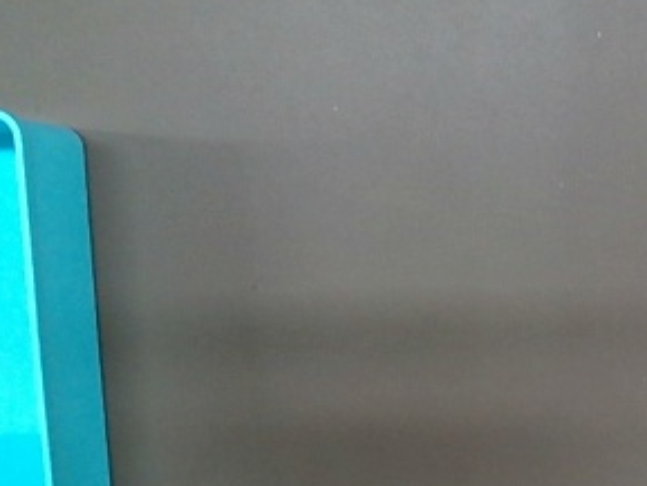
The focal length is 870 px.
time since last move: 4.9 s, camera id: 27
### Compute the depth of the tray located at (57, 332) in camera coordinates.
~49.2cm

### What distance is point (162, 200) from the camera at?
~55.8cm

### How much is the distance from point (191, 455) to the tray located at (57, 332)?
~13.8cm

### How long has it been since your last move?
4.9 s

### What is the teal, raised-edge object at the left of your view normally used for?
It looks like a tray or shallow box, which is normally used for holding items.

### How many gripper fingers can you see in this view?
None are visible.

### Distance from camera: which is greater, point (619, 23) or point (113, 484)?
point (113, 484)

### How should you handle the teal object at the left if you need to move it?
Grip it firmly by its raised edge and keep it level so that anything inside doesn't spill.

